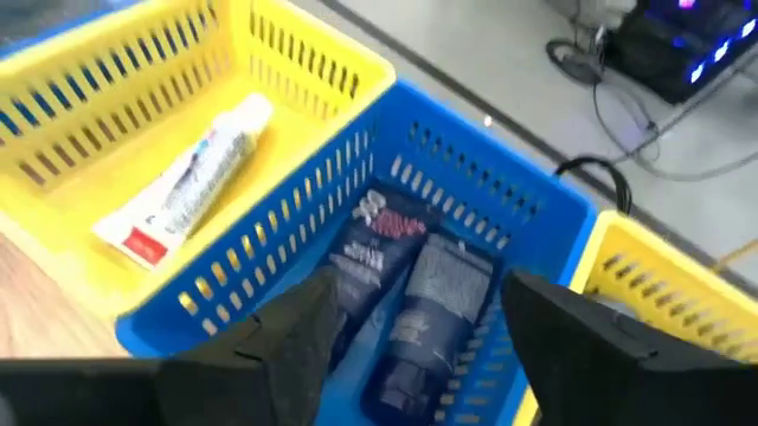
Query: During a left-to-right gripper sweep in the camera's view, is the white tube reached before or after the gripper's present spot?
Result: before
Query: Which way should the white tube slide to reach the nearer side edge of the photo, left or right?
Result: left
